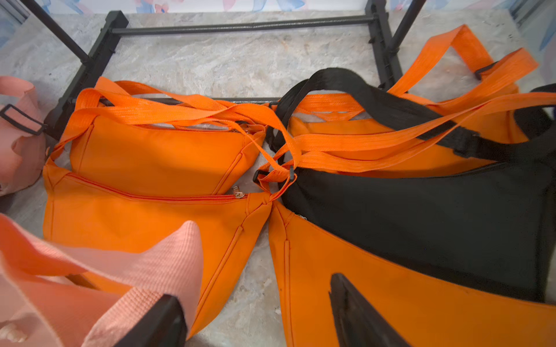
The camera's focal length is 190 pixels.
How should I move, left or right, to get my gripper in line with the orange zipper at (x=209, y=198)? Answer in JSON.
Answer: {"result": "left"}
